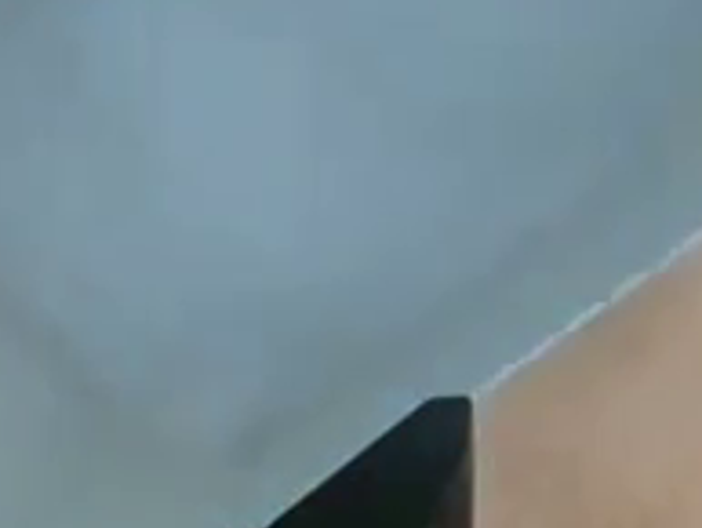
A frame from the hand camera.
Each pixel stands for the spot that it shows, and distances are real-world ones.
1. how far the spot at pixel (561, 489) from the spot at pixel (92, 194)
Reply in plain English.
The real-world distance between the spot at pixel (561, 489) and the spot at pixel (92, 194) is approximately 0.118 m.
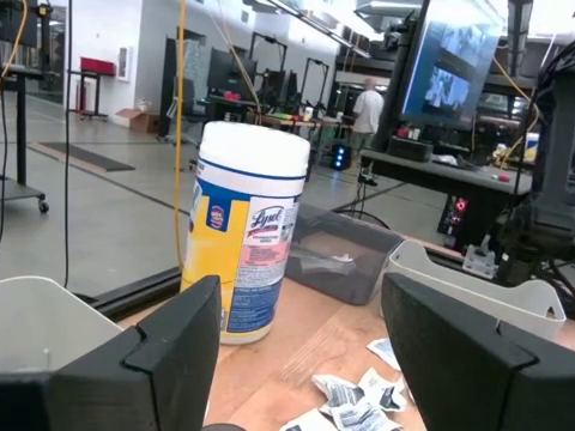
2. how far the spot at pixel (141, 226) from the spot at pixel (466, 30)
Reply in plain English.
The real-world distance between the spot at pixel (141, 226) and the spot at pixel (466, 30) is approximately 2.237 m.
